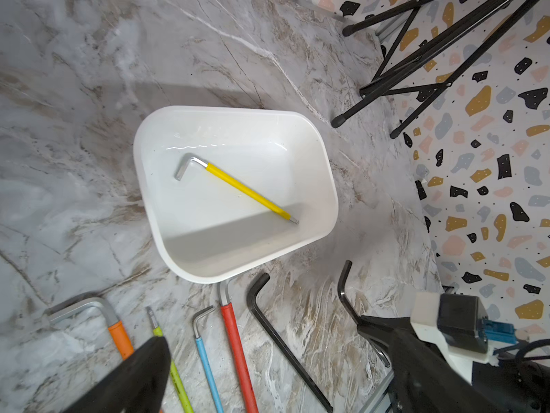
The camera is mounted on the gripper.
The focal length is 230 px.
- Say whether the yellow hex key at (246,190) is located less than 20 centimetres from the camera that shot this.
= nope
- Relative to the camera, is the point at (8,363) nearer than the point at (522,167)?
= yep
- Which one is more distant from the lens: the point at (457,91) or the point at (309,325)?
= point at (457,91)
